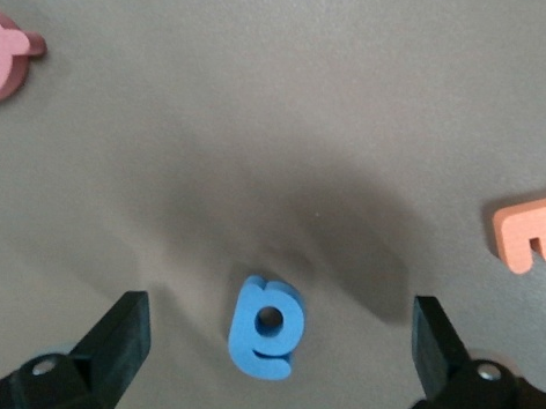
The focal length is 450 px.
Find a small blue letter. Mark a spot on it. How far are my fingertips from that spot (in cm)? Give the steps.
Where the fingertips would meet: pixel (282, 316), depth ≈ 16.4 cm
Small blue letter: pixel (262, 347), depth ≈ 15.2 cm
Forward = object depth − fingertip depth = 15.2 − 16.4 = -1.2 cm
Right of the fingertips ≈ -0.6 cm
Down from the fingertips ≈ 0.6 cm
Straight-line distance = √(forward² + right² + down²) = √((-1.2)² + (-0.6)² + 0.6²) = 1.5 cm
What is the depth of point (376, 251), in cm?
15.3
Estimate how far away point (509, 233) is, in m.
0.142
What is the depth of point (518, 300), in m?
0.154
